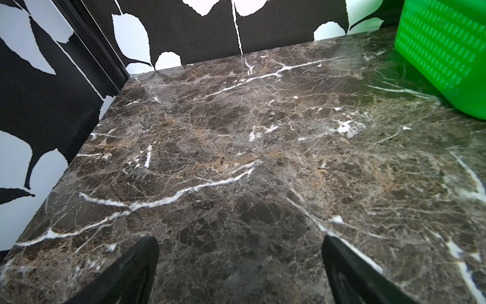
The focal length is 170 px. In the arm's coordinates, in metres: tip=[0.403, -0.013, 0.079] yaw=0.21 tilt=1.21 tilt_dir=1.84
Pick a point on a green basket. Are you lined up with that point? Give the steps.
Green basket: pixel (441, 34)
Where the gripper would land if lowered straight down: (251, 267)
Offset right in the picture ~ 0.245 m
Offset up in the picture ~ 0.204 m
Picture right, in the arm's axes = (cos(yaw), sin(yaw)) = (cos(0.21), sin(0.21)) = (0.978, 0.208)
Picture up, in the arm's axes = (-sin(yaw), cos(yaw)) = (-0.208, 0.978)
Move = offset right * picture right + offset up * picture up = 0.245 * (0.978, 0.208) + 0.204 * (-0.208, 0.978) = (0.197, 0.250) m
Goal = tip + move = (0.403, -0.013) + (0.197, 0.250) = (0.600, 0.237) m
Length of the move = sqrt(0.197**2 + 0.250**2) = 0.318 m
Lined up (within 0.02 m)? 0.318 >= 0.02, so no
